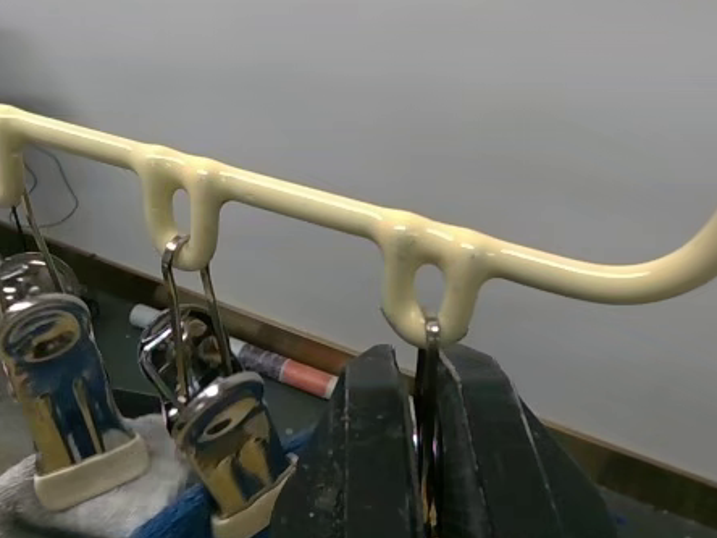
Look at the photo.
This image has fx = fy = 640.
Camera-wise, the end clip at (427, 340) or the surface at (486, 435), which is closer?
the surface at (486, 435)

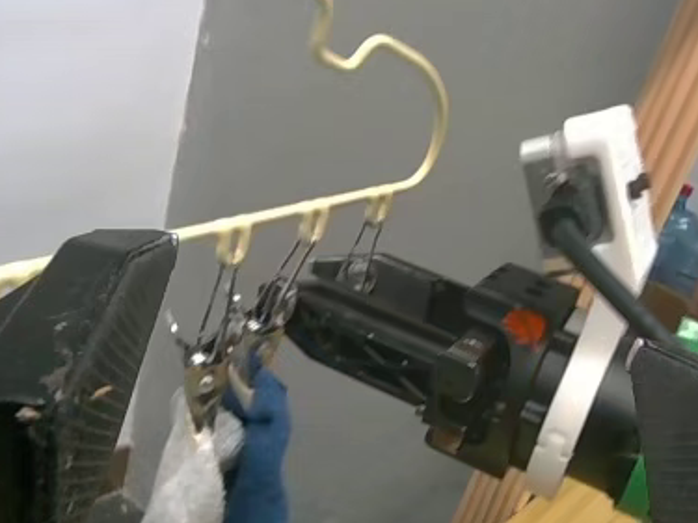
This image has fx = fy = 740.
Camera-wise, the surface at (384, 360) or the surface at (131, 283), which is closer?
the surface at (131, 283)

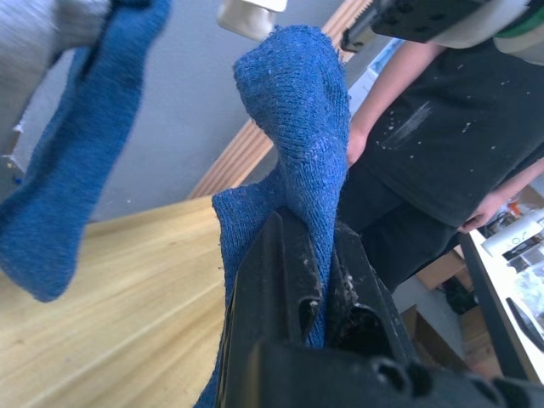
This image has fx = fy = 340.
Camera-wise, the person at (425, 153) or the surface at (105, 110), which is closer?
the surface at (105, 110)

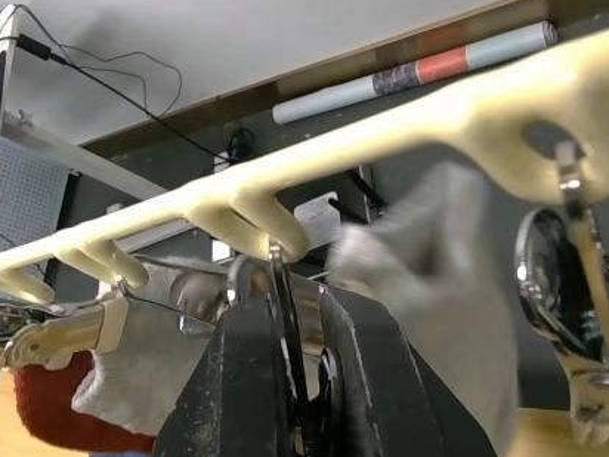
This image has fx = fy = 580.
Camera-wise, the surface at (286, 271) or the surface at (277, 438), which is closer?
the surface at (277, 438)

